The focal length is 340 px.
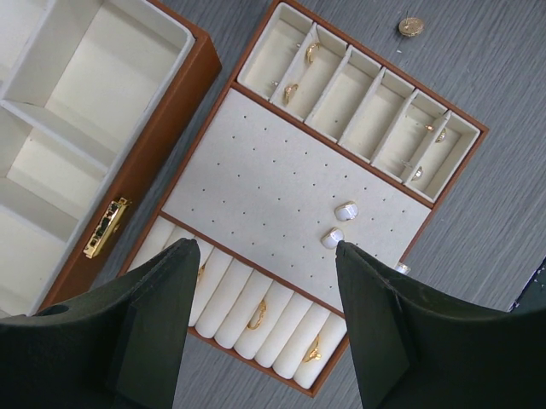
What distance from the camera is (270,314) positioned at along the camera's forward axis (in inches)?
8.68

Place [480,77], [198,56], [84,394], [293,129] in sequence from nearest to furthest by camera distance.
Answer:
[84,394] < [198,56] < [293,129] < [480,77]

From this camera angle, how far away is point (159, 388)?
99 millimetres

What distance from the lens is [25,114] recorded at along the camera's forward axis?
0.185 metres

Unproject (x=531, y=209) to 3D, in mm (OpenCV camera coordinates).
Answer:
(186, 2, 238)

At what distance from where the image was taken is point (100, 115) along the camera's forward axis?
0.716 ft

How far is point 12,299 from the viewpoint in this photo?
231mm

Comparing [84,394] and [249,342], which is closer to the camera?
[84,394]

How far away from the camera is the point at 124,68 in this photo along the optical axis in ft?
0.705

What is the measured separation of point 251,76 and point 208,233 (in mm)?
105

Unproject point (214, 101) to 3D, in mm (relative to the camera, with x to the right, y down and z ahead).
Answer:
(-39, -70, 223)

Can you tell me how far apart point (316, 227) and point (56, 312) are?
16.0 centimetres

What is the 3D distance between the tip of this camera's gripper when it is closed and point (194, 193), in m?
0.079

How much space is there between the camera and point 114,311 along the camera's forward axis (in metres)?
0.072

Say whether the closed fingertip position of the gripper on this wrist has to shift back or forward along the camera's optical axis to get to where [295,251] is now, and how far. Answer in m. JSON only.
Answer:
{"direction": "forward", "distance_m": 0.065}

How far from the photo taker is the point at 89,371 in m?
0.061

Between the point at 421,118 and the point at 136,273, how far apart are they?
0.664 ft

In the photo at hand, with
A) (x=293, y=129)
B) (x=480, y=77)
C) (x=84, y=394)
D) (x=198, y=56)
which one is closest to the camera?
(x=84, y=394)

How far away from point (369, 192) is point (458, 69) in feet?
0.353

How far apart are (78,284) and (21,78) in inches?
4.84

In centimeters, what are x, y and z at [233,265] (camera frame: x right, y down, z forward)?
(-2.6, 3.8, 21.6)

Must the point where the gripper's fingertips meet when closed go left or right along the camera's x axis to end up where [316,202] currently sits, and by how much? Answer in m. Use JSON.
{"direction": "right", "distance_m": 0.030}

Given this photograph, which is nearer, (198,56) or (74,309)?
(74,309)

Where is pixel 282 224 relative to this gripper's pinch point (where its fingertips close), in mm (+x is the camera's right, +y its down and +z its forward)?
(9, -7, 63)

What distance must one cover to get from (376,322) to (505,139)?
20.8 centimetres

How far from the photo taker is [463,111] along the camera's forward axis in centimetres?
22.9

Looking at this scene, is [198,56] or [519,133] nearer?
[198,56]
